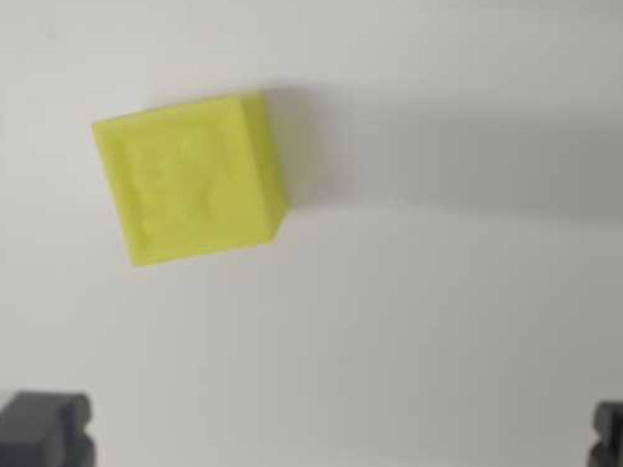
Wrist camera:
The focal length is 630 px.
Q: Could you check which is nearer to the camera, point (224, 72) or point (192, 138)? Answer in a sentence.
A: That's point (192, 138).
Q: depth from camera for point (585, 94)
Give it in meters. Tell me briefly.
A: 0.265 m, roughly.
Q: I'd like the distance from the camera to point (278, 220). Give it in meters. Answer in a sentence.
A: It's 0.254 m away.
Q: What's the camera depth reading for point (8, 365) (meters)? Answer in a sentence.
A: Point (8, 365) sits about 0.316 m away.
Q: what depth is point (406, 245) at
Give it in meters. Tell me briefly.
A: Approximately 0.286 m.
